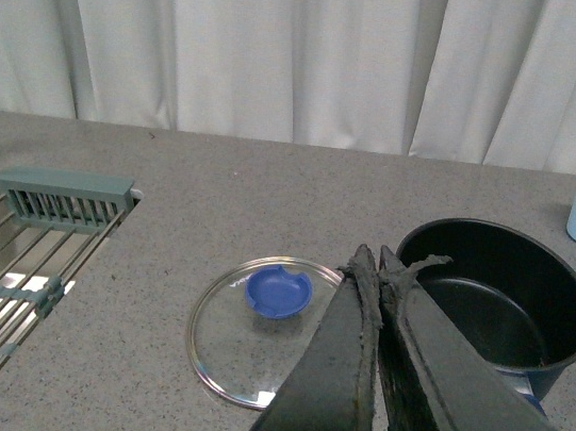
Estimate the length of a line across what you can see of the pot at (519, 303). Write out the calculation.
True size ≈ 16.6 cm
Opposite edges: (435, 221), (575, 361)
Size in the image = √((575 − 435)² + (361 − 221)²) = 198 px
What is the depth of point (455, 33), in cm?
57.9
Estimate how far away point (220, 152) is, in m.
0.683
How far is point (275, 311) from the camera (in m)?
0.370
